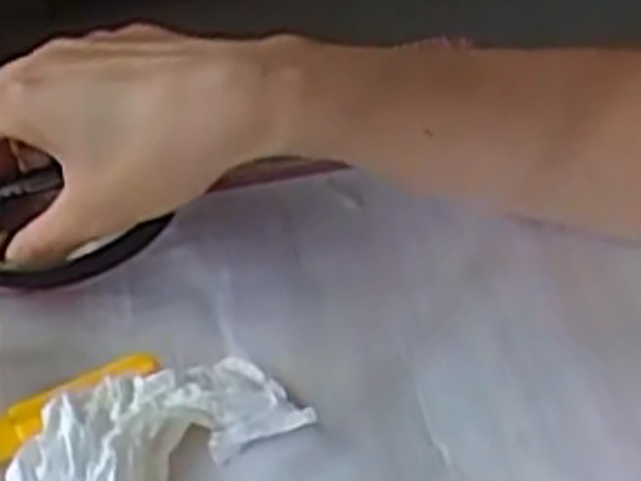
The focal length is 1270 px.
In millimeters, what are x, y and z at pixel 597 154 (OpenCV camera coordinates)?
(107, -33, 493)

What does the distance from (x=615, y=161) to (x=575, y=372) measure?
88mm

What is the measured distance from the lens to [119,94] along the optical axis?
18.35 inches

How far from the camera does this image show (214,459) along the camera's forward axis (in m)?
0.448

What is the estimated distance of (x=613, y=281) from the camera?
1.625 feet

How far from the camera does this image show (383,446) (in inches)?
17.58

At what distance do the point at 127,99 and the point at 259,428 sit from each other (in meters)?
0.130

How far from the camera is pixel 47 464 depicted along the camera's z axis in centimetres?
43.3

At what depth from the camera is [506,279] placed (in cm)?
49.9

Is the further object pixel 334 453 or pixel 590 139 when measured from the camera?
pixel 590 139

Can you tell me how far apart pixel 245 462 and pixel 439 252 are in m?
0.126

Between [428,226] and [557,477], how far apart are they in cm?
13.4

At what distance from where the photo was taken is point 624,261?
50.2 cm

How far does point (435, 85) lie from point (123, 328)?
15.3 cm

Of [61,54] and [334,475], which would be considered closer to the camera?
[334,475]

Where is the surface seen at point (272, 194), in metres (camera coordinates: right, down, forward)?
(-0.021, -0.020, 0.544)

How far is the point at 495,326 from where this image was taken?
48.3 cm

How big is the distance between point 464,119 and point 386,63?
0.118 ft

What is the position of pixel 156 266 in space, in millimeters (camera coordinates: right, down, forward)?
(-67, 10, 516)

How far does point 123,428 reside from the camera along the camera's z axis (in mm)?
433
